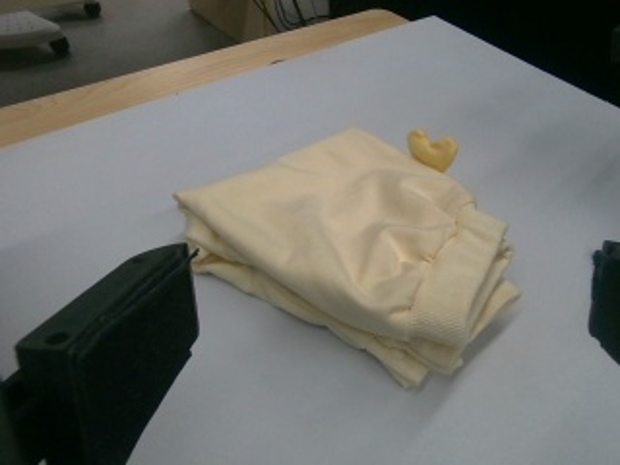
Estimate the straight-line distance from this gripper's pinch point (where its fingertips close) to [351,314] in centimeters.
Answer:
10.9

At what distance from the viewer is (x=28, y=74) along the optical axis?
61.66 inches

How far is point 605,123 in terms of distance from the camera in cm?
43.5

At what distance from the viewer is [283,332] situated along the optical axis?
0.258 meters

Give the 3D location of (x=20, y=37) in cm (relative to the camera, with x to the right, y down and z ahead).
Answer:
(-101.4, -68.6, 157.5)

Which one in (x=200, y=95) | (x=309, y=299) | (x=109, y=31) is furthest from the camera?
(x=109, y=31)

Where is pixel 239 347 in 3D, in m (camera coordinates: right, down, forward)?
(-0.041, 0.067, 0.250)

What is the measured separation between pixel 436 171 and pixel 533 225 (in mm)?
104

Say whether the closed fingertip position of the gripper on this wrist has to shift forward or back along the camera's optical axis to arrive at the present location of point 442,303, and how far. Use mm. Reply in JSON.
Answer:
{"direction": "forward", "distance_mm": 90}

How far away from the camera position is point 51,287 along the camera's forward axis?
275mm

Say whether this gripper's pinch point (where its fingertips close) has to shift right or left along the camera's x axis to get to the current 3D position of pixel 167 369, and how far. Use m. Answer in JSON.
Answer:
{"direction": "left", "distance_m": 0.046}

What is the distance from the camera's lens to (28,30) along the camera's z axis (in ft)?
5.180

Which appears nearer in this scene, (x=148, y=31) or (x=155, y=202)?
(x=155, y=202)

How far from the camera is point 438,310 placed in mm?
201

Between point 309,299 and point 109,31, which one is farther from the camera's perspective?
point 109,31

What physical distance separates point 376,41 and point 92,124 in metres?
0.348

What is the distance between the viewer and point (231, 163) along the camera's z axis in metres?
0.360

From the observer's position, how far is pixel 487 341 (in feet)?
0.837

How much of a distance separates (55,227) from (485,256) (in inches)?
11.22

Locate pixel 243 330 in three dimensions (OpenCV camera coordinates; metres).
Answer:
(-0.039, 0.059, 0.258)

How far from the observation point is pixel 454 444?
21.5 cm

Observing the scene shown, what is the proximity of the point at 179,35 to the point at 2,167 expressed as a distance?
5.588ft

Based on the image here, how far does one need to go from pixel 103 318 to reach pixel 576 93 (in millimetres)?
566

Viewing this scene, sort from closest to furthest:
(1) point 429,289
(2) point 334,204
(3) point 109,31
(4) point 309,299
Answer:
(1) point 429,289 < (4) point 309,299 < (2) point 334,204 < (3) point 109,31

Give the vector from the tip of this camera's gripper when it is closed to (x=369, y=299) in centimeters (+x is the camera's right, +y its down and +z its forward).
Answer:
(0.9, 2.6, 9.4)

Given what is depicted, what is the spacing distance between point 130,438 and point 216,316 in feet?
0.645

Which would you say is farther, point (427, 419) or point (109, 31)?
point (109, 31)
